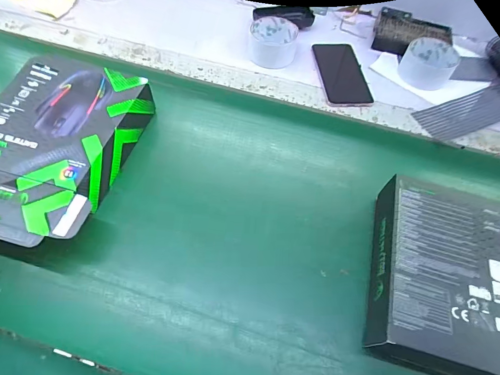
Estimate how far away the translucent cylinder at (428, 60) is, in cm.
54.1
